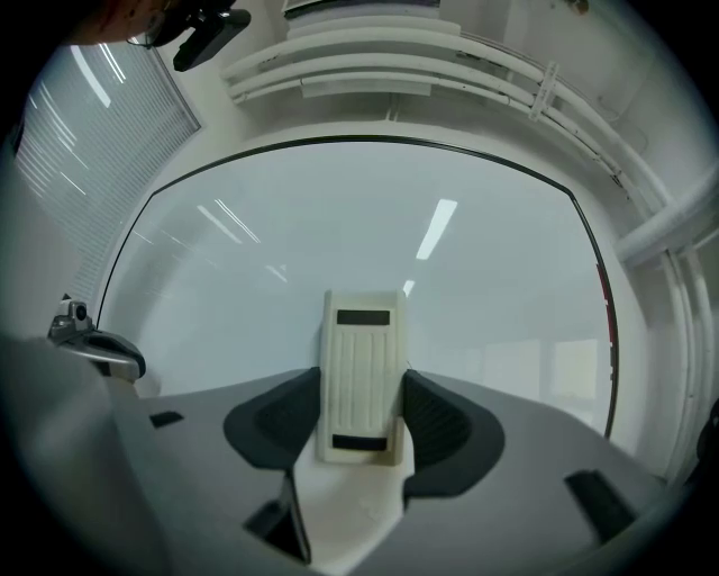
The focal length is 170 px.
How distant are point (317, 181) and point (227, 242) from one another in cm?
13.7

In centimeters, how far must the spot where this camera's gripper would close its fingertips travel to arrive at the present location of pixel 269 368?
7.4

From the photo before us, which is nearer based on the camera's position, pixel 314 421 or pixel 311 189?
pixel 314 421

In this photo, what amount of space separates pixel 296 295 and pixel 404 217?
130 mm

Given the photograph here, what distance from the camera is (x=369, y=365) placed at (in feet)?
0.314

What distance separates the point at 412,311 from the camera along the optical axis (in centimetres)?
13.2

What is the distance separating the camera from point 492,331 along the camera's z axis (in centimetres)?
11.9

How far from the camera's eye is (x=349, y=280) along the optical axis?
14.5 cm

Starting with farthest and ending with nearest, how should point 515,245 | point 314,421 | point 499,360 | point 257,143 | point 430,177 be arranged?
point 257,143, point 430,177, point 515,245, point 499,360, point 314,421

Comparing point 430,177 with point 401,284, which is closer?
point 401,284

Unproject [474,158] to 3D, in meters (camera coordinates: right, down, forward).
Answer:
(0.176, -0.196, 0.195)

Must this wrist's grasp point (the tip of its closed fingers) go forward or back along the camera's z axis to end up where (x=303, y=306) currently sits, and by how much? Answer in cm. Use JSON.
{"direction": "forward", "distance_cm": 3.4}

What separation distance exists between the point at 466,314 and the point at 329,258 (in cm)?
13.0

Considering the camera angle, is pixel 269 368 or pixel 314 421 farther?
pixel 269 368

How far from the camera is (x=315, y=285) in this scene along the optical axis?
5.76 inches

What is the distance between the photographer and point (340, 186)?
18.6cm

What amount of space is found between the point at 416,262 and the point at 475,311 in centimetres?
6.6

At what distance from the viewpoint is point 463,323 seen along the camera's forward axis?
0.124 meters

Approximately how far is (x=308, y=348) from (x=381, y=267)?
0.299 feet

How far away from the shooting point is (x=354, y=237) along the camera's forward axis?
0.159m

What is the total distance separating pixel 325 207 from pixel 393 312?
14.0 centimetres

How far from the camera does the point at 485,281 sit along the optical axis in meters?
0.134

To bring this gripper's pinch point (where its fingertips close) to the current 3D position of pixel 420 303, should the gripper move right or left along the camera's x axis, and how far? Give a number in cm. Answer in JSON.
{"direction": "right", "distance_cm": 5.6}

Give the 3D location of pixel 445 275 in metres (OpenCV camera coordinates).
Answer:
(0.075, -0.009, 0.139)

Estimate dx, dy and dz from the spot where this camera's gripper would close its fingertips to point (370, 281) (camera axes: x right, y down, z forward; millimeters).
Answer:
(16, -56, 37)

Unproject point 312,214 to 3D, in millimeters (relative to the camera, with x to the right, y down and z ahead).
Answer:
(-52, -78, 175)

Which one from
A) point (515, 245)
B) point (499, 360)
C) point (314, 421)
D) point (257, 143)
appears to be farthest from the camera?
point (257, 143)
